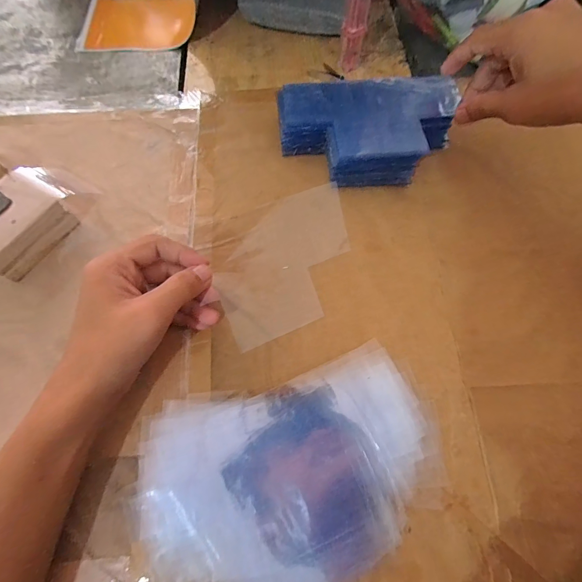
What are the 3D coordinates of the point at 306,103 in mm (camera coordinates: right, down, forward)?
(16, -189, 323)

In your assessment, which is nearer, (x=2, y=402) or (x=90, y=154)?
(x=2, y=402)

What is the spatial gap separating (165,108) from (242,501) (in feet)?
1.337

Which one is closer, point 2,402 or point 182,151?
point 2,402

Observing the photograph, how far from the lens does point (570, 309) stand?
0.287 metres

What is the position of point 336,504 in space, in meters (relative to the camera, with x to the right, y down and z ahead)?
(0.032, 0.152, 0.228)

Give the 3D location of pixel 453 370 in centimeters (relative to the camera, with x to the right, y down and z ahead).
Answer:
(13.7, 6.7, 26.9)

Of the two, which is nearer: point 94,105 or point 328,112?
point 328,112

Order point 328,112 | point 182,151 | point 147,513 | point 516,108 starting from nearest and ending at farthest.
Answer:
point 147,513
point 516,108
point 328,112
point 182,151

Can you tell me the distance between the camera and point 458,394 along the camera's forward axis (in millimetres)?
263

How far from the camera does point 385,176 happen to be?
1.049ft

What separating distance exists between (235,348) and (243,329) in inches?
0.67

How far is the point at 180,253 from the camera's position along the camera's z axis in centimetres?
24.5

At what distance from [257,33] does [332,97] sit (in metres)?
0.208

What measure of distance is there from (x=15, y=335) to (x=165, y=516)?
20.0cm

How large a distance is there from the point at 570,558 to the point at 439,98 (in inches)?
15.85

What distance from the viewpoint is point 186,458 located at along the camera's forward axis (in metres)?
0.233

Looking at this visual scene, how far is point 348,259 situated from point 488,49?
7.86 inches

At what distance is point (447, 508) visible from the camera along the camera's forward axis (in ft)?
0.782

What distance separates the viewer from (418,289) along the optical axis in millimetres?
291

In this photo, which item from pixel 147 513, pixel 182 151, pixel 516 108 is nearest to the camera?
pixel 147 513

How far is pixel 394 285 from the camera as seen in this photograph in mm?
293

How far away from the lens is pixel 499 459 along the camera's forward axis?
0.820 ft
